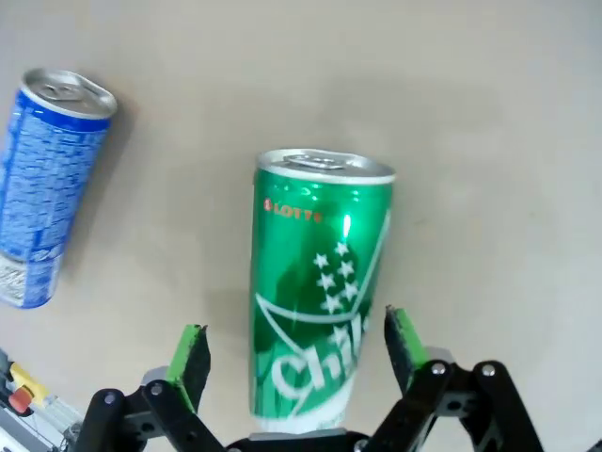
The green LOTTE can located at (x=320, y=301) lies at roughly 4 inches from the camera.
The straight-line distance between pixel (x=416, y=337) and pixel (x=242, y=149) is 4 inches.
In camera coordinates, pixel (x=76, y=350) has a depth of 9 inches.
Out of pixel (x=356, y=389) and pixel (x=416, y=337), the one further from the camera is pixel (x=356, y=389).
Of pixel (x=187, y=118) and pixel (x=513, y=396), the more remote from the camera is pixel (x=187, y=118).
